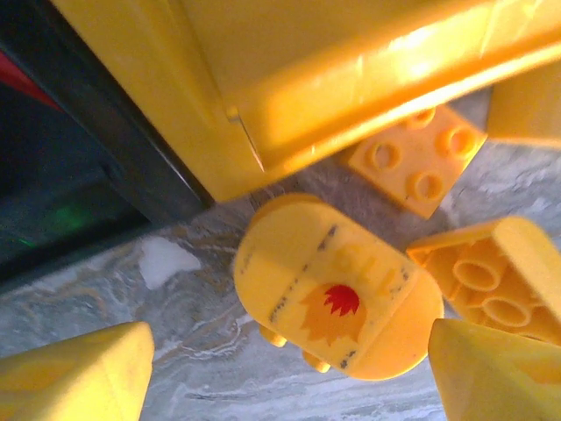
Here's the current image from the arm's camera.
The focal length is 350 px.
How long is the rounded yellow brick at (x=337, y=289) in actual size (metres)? 0.063 m
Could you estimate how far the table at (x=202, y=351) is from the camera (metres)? 0.130 m
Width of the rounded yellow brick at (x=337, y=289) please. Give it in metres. 0.038 m
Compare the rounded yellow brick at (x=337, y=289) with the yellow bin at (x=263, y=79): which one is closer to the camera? The yellow bin
